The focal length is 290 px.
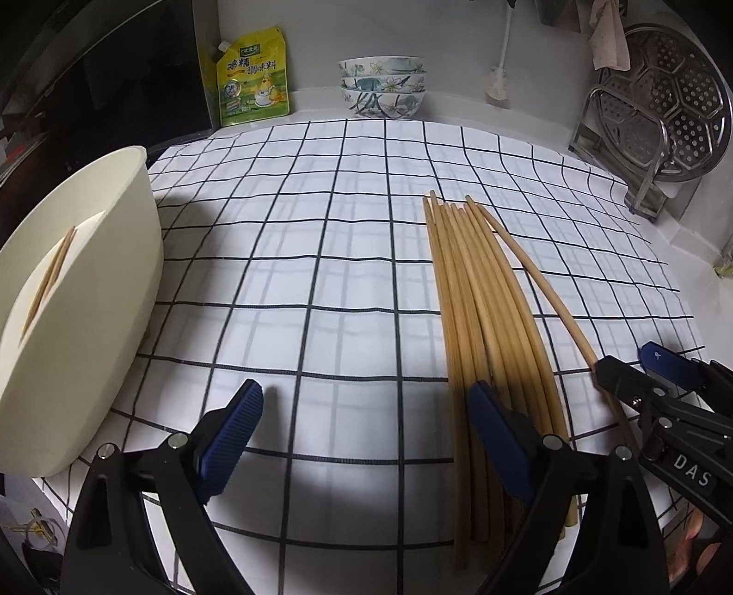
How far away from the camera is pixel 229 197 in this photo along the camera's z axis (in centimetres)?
22.2

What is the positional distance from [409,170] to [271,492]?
26.9 cm

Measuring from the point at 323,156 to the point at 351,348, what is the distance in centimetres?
21.7

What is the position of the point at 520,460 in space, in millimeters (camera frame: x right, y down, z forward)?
(45, 47, 64)

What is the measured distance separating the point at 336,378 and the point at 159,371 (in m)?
0.10

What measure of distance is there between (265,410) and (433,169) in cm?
25.2

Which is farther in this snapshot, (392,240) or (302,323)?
(392,240)

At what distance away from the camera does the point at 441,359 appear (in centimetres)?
13.3

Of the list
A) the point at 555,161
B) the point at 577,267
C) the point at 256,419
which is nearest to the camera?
the point at 256,419

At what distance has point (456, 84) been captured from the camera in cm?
36.0

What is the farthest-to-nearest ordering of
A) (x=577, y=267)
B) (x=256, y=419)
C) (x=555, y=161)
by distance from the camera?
(x=555, y=161) → (x=577, y=267) → (x=256, y=419)

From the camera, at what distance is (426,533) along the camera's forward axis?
0.08m

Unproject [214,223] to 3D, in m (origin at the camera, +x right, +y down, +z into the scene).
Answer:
(-0.121, -0.060, 0.198)

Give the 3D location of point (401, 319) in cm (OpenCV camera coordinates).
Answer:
(1.8, 1.1, 14.8)

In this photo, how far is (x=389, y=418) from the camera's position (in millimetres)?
115

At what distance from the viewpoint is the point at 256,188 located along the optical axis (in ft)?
0.75

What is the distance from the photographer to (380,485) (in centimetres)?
9.6

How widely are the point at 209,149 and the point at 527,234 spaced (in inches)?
14.62

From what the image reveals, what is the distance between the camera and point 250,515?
0.08 metres

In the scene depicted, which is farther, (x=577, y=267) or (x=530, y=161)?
(x=530, y=161)

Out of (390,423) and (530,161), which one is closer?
(390,423)

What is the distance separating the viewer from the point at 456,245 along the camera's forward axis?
0.592ft

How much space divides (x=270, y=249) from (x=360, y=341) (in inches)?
3.58
